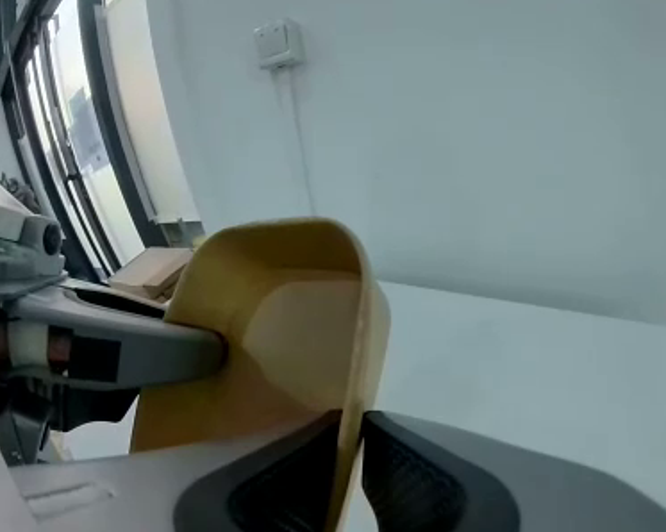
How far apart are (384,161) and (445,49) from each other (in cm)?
22.5

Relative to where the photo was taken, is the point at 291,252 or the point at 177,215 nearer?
the point at 291,252

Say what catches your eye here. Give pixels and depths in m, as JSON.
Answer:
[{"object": "container", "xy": [270, 332], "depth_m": 0.155}]

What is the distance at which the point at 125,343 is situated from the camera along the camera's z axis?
0.098m

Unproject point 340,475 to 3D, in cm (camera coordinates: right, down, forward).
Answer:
(0.1, 7.9, 8.5)

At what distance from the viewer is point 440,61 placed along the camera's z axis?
0.366 metres

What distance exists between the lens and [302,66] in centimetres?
46.0

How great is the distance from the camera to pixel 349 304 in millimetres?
142

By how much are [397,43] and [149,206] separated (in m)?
1.526

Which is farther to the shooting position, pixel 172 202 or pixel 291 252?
pixel 172 202

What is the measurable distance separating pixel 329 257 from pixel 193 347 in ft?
0.284

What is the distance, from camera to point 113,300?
0.142m

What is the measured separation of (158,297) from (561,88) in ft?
3.232

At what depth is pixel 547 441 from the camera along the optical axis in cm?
21.1

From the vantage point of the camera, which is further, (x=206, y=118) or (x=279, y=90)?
(x=206, y=118)

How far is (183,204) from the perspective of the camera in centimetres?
127.2

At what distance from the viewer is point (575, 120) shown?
313mm

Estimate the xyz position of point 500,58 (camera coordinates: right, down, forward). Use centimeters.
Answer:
(25.4, -33.5, 32.2)
